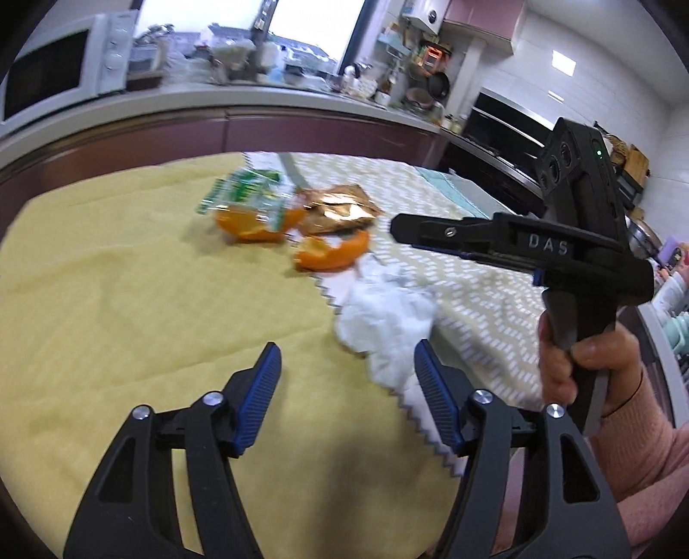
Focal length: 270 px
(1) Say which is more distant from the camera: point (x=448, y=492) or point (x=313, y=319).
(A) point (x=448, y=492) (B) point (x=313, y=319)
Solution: (B)
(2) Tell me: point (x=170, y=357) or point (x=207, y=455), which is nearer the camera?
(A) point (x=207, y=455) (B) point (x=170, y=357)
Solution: (A)
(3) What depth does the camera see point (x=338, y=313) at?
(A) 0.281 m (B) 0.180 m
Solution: (B)
